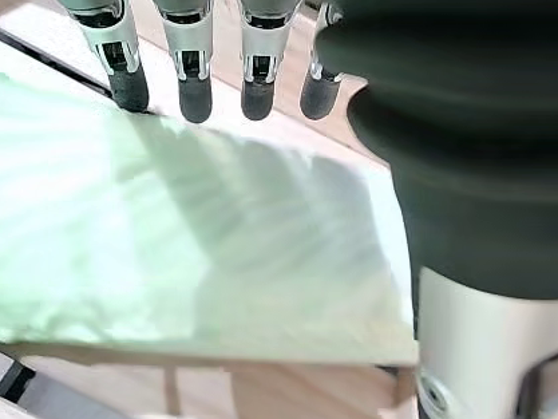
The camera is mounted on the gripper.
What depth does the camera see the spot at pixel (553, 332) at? Roughly 3.0 inches from the viewpoint.
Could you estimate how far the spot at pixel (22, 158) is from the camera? 6.2 inches, roughly.
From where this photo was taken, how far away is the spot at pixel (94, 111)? Estimated at 7.0 inches.
